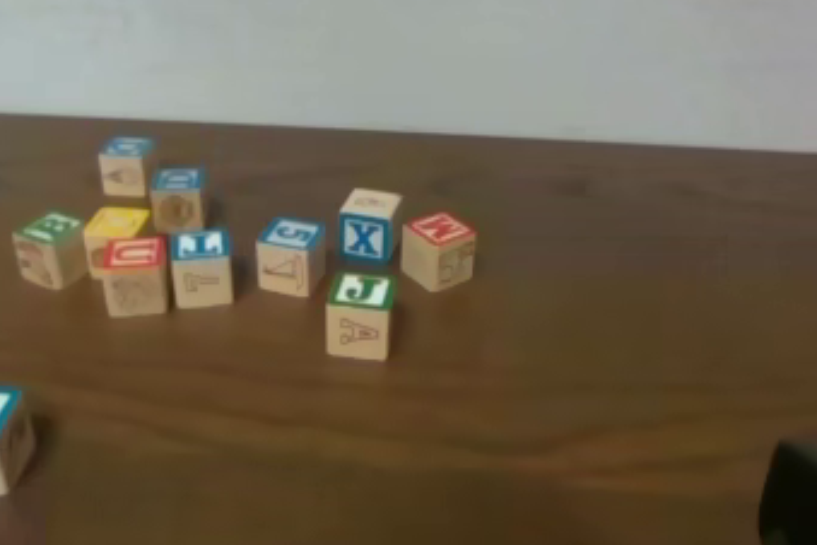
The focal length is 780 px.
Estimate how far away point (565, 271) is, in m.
0.45
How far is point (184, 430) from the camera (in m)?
0.34
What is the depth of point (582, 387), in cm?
36.7
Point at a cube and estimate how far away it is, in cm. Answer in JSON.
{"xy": [437, 235], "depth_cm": 42.5}
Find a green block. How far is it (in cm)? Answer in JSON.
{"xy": [367, 292], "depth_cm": 37.8}
